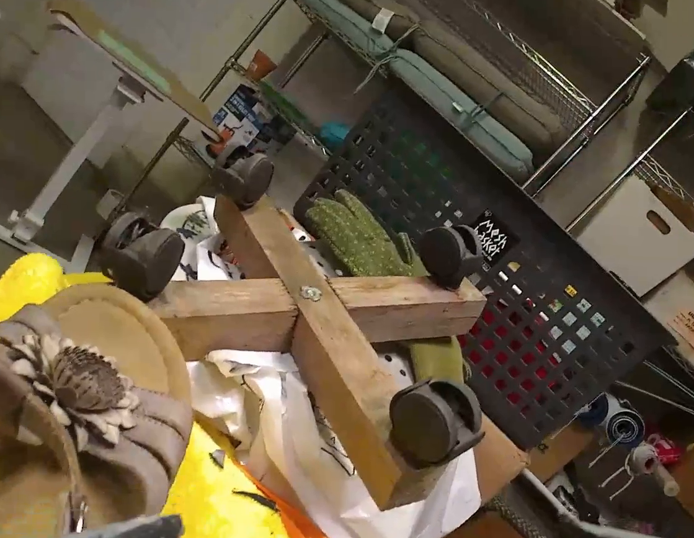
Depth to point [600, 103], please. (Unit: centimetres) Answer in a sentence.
Point [600, 103] appears at a camera distance of 219.0cm.
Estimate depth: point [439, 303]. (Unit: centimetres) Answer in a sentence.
From where the picture was taken, point [439, 303] is about 49.3cm away.
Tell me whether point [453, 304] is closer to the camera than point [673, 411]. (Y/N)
Y
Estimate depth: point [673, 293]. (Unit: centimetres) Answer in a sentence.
The estimated depth of point [673, 293] from the camera is 192.9cm.
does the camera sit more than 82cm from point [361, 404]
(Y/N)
N
